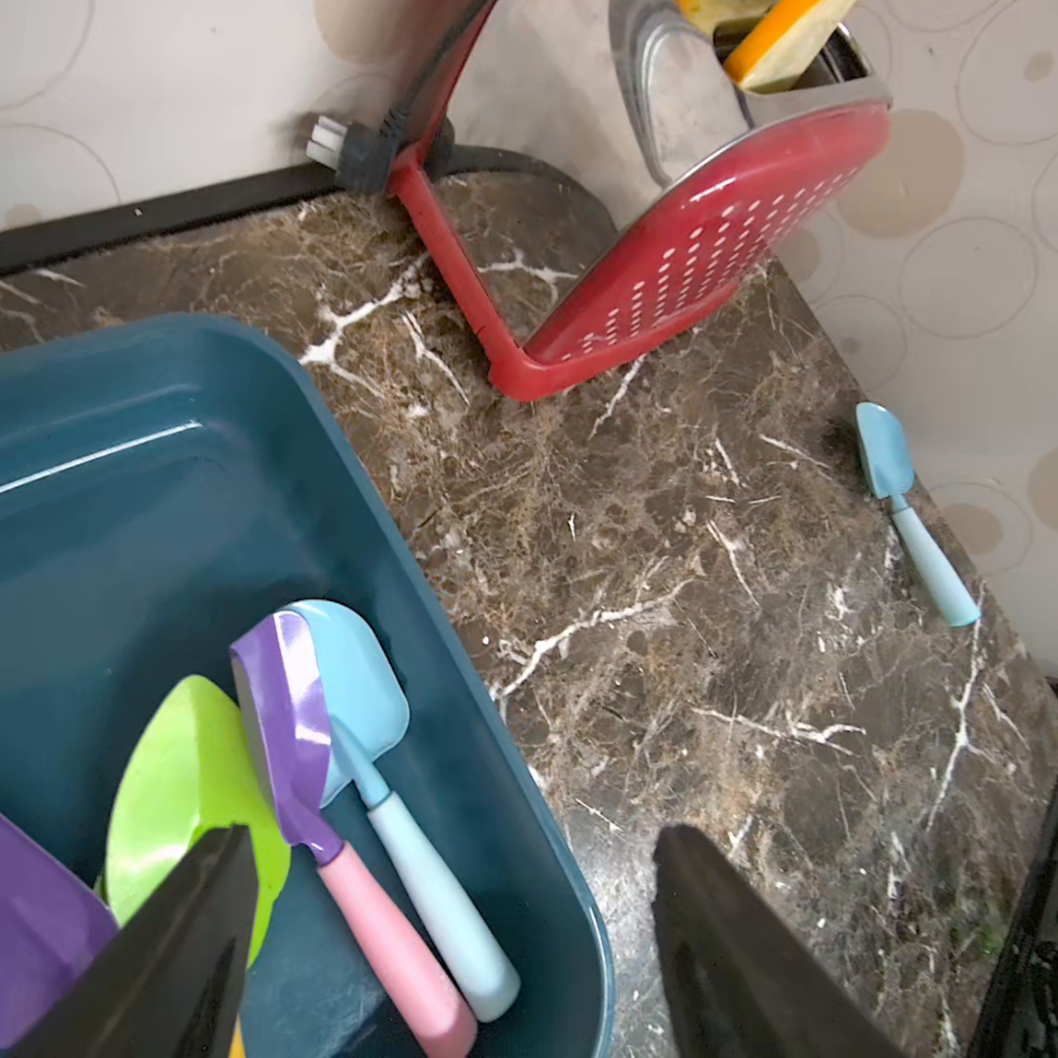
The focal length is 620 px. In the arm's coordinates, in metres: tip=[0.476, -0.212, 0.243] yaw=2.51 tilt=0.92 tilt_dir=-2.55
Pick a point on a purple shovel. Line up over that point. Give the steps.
Purple shovel: pixel (277, 676)
Spot straight below the gripper: (261, 797)
Gap right in the picture ≈ -0.001 m
Gap up in the picture ≈ 0.045 m
Picture right, in the arm's axes = (cos(yaw), sin(yaw)) = (cos(2.51), sin(2.51)) = (-0.807, 0.590)
Picture up, in the arm's axes = (-sin(yaw), cos(yaw)) = (-0.590, -0.807)
Move = gap right * picture right + gap up * picture up = -0.001 * (-0.807, 0.590) + 0.045 * (-0.590, -0.807) = (-0.026, -0.037) m
New position = tip + move = (0.476, -0.212) + (-0.026, -0.037) = (0.450, -0.249) m
Distance to move = sqrt((-0.026)^2 + (-0.037)^2) = 0.045 m
Already lined up (within 0.02 m)? 0.045 >= 0.02, so no
